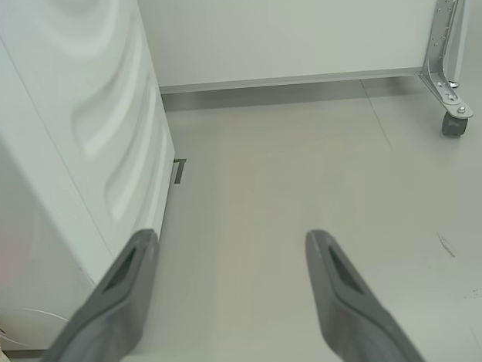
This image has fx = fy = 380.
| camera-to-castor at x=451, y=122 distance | 78.9 cm |
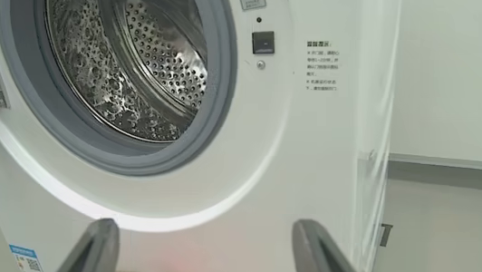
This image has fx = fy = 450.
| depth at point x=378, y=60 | 55.0 cm |
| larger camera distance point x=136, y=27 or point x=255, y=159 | point x=136, y=27 |
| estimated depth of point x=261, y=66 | 46.4 cm |
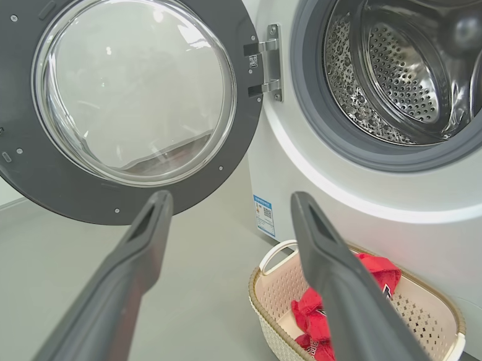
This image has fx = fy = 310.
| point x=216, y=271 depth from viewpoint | 74.4 cm |
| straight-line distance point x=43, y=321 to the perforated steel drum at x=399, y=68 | 87.6 cm |
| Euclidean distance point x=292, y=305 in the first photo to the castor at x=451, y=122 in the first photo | 51.4 cm |
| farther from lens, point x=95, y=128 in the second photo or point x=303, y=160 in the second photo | point x=95, y=128 in the second photo |
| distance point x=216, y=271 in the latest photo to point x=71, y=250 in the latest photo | 44.6 cm |
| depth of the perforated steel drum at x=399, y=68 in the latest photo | 51.4 cm |
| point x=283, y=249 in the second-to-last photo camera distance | 51.5 cm |
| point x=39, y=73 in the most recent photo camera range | 36.8 cm |
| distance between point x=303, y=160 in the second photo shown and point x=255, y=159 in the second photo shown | 5.9 cm |
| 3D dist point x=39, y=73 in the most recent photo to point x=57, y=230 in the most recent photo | 72.5 cm |
